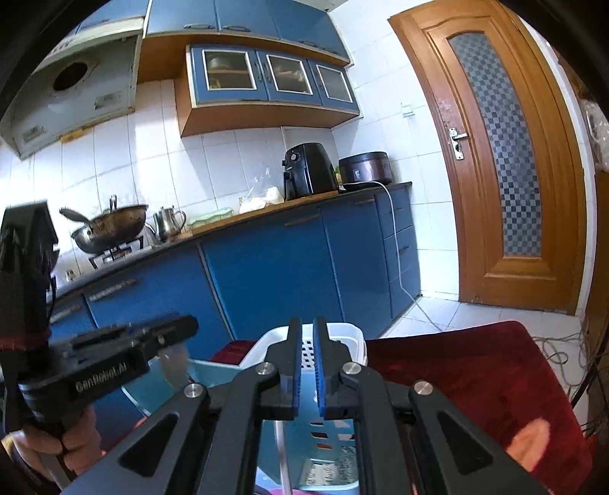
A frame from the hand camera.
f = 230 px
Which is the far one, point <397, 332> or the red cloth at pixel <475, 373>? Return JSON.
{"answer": "point <397, 332>"}
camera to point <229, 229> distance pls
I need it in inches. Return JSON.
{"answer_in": 26.0}
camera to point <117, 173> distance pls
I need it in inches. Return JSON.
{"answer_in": 30.7}
